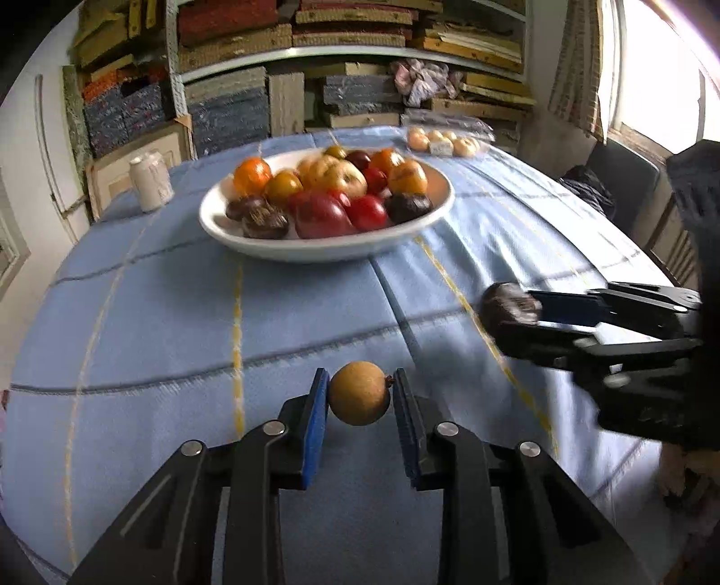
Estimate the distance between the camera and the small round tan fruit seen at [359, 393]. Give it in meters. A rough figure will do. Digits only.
0.11
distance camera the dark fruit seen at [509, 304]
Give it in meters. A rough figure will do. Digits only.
0.13
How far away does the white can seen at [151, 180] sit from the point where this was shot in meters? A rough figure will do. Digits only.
0.29
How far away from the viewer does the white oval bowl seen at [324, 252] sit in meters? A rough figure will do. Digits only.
0.18
